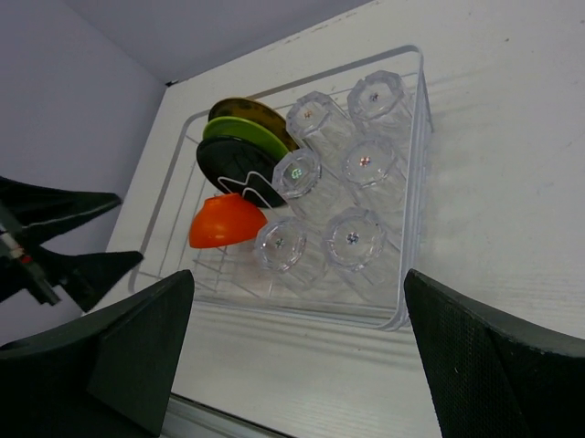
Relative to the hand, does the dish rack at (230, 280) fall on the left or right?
left
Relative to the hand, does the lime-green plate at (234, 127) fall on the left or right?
left
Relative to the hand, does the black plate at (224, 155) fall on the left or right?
left
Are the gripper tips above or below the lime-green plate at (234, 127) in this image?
below
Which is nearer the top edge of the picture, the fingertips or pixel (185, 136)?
pixel (185, 136)
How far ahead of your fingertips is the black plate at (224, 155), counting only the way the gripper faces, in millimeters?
roughly 310mm
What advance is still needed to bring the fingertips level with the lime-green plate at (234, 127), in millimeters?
roughly 320mm
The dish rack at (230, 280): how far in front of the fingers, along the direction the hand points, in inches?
roughly 8.3in
